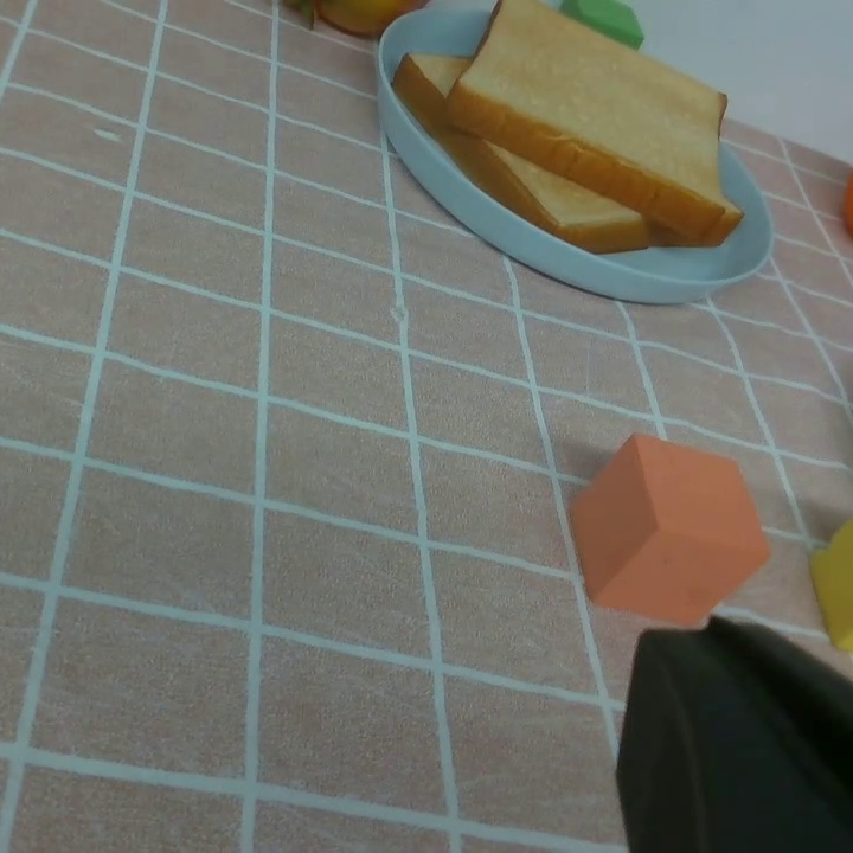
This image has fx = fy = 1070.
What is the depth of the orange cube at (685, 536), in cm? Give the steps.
Physical span: about 5.6 cm
Edges: (571, 506), (766, 558)
Apparent span = sqrt((766 - 571)^2 + (558 - 506)^2) = 202 px
Depth = focal length * physical span / apparent span = 1070 * 5.6 / 202 = 29.7 cm
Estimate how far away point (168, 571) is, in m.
0.247
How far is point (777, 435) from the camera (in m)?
0.408
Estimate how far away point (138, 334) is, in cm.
29.7
